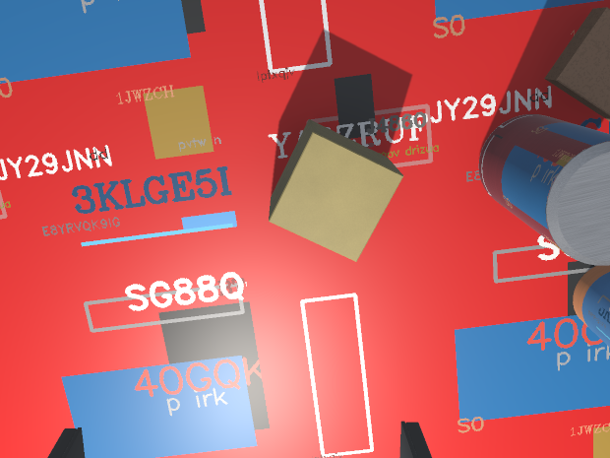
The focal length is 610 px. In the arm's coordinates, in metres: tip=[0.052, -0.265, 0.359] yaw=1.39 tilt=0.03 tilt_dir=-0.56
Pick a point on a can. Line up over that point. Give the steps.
Can: at (579, 187)
Where the gripper would land: (270, 177)
Gap right in the picture ≈ 0.157 m
Gap up in the picture ≈ 0.019 m
Picture right, in the arm's axes = (cos(yaw), sin(yaw)) = (cos(1.39), sin(1.39)) = (0.180, 0.984)
Picture up, in the arm's axes = (-sin(yaw), cos(yaw)) = (-0.984, 0.180)
Move = gap right · picture right + gap up · picture up = 0.157 · (0.180, 0.984) + 0.019 · (-0.984, 0.180) = (0.010, 0.158) m
Goal = tip + move = (0.052, -0.265) + (0.010, 0.158) = (0.062, -0.107) m
Distance to move = √(0.010² + 0.158²) = 0.158 m
Lined up before the move (within 0.02 m)? 0.158 ≥ 0.02, so no
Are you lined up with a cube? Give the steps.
Cube: at (334, 191)
Where the gripper would land: (270, 177)
Gap right in the picture ≈ 0.040 m
Gap up in the picture ≈ 0.003 m
Picture right, in the arm's axes = (cos(yaw), sin(yaw)) = (cos(1.39), sin(1.39)) = (0.180, 0.984)
Picture up, in the arm's axes = (-sin(yaw), cos(yaw)) = (-0.984, 0.180)
Move = gap right · picture right + gap up · picture up = 0.040 · (0.180, 0.984) + 0.003 · (-0.984, 0.180) = (0.004, 0.040) m
Goal = tip + move = (0.052, -0.265) + (0.004, 0.040) = (0.056, -0.225) m
Distance to move = √(0.004² + 0.040²) = 0.040 m
Lined up (within 0.02 m)? 0.040 ≥ 0.02, so no
